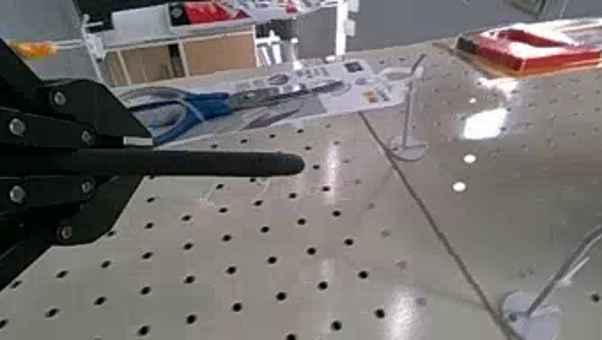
| the point at (478, 197) camera range | 0.315 m |
| distance the point at (123, 186) to the point at (238, 254) | 0.164 m |
| range to the point at (339, 275) | 0.265 m |
| the point at (231, 110) distance to camera | 0.267 m |
| the point at (91, 170) camera range | 0.110 m |
| the point at (123, 186) vs the point at (238, 254) farther | the point at (238, 254) |
| the point at (339, 275) → the point at (459, 335) length | 0.082 m |
| the point at (459, 335) range from camera | 0.232 m |
